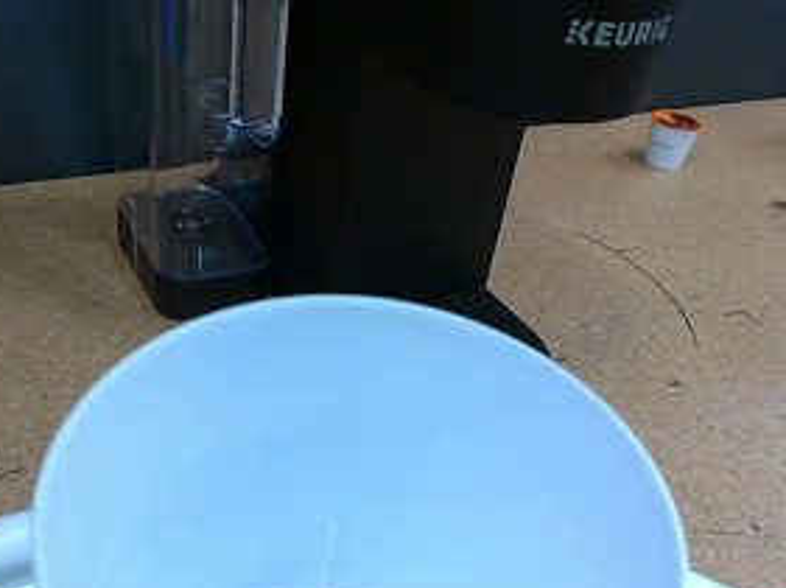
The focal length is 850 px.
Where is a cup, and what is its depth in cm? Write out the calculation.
Location: (675, 130)
Edges: (668, 166), (678, 114)
Size in the image = sqrt((678 - 668)^2 + (166 - 114)^2) = 53 px
True size ≈ 5.2 cm
Depth = focal length * true size / size in the image = 850 * 5.2 / 53 = 83.4 cm
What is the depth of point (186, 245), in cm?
52.0
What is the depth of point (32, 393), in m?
0.478
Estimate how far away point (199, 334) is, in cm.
11.5
